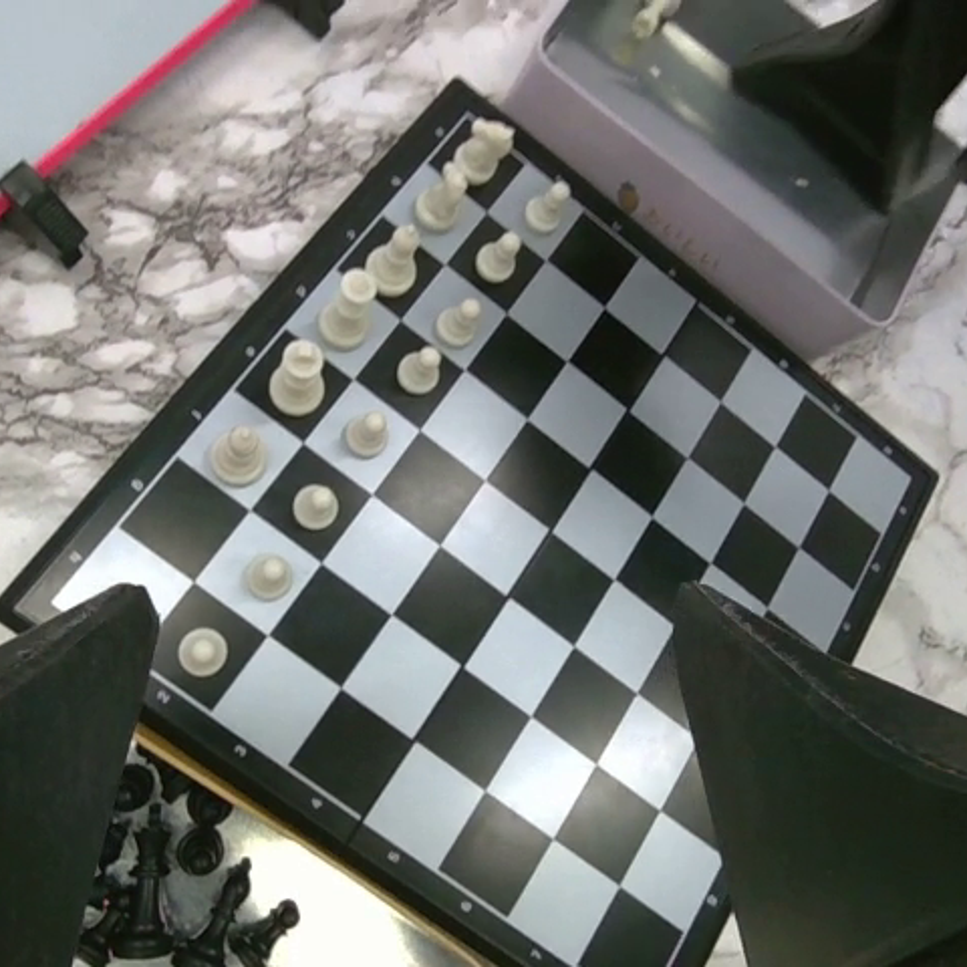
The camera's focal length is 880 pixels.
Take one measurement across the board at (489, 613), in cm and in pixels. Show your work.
Real span ≈ 28.1 cm
Edges: (304, 837), (741, 312)
Span in the image = √((741 − 304)² + (837 − 312)²) = 683 px
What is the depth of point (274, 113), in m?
0.36
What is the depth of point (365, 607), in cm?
31.6
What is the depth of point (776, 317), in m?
0.39
